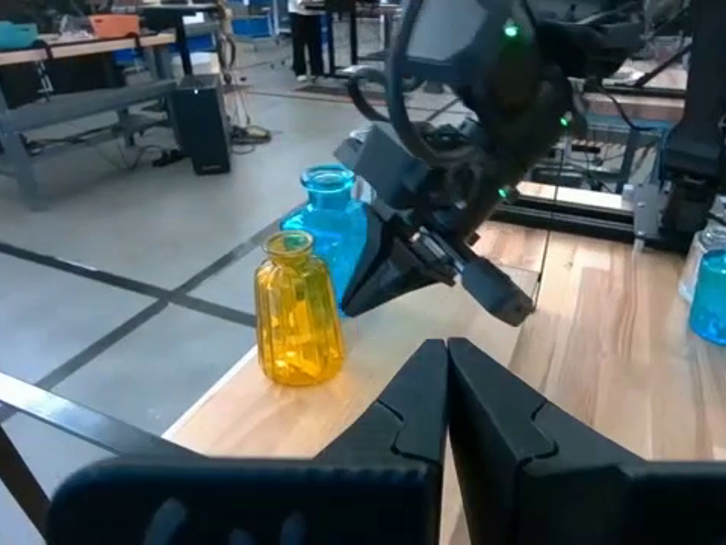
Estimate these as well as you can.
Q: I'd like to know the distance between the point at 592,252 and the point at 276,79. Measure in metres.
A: 5.48 m
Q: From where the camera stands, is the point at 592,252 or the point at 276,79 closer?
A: The point at 592,252
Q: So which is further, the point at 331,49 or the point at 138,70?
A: The point at 331,49
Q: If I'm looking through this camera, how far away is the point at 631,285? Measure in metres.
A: 0.56 m
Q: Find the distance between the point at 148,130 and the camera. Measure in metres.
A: 3.92 m
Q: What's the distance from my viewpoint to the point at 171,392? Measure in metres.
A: 1.64 m
